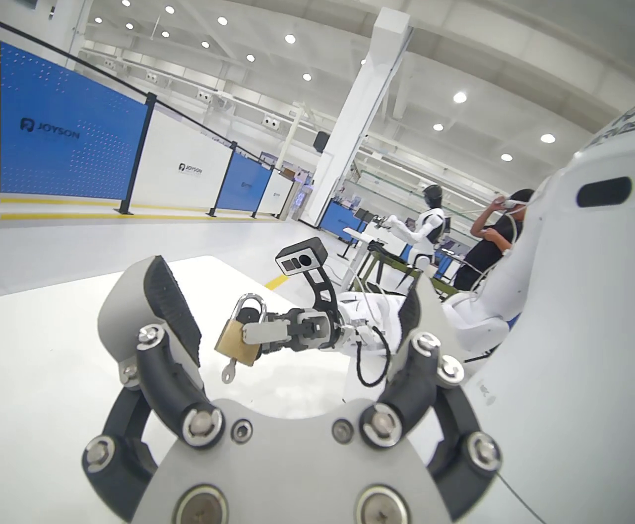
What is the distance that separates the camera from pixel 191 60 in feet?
18.48

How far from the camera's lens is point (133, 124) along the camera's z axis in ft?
6.67

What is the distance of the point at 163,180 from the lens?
263.5 centimetres

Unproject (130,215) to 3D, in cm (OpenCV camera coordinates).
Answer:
(-168.2, -49.1, 228.4)

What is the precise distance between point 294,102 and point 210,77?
2.25m

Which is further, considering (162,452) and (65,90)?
(65,90)

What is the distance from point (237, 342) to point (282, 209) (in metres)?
5.61

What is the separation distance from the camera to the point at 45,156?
61.54 inches

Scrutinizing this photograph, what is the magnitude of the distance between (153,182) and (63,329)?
2688mm

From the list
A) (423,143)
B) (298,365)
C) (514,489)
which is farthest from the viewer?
(423,143)

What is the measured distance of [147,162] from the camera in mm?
2357

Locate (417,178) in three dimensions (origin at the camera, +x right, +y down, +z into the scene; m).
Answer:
(2.842, -2.076, 5.638)

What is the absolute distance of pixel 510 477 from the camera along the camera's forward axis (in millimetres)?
175

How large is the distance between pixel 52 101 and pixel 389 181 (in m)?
5.95

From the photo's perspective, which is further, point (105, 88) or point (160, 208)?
point (160, 208)

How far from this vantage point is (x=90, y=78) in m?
1.59

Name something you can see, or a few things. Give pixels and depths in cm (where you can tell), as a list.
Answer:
- brass lock [237, 339]: 23.5 cm
- small silver key [229, 373]

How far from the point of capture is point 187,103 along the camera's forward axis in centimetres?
582.3
